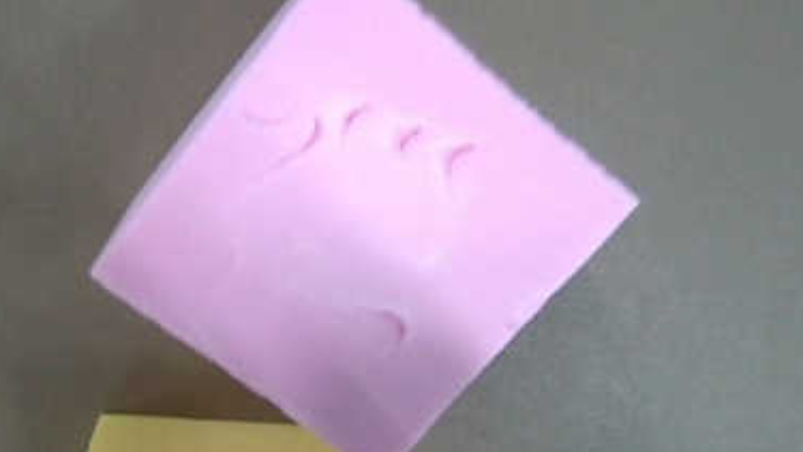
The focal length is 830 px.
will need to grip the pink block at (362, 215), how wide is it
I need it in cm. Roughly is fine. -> 6 cm
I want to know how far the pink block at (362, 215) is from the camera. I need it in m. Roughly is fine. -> 0.12 m
